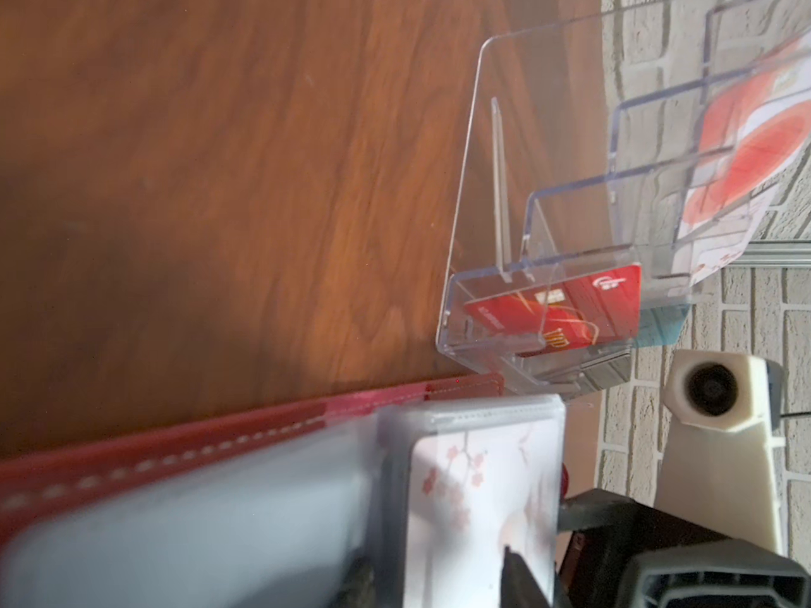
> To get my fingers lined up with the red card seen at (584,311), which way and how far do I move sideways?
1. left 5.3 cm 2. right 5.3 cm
2
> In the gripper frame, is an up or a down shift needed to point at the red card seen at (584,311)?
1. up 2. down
1
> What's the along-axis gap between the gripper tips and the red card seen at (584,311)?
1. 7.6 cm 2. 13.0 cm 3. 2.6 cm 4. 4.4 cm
1
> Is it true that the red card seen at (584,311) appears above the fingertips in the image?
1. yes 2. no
1
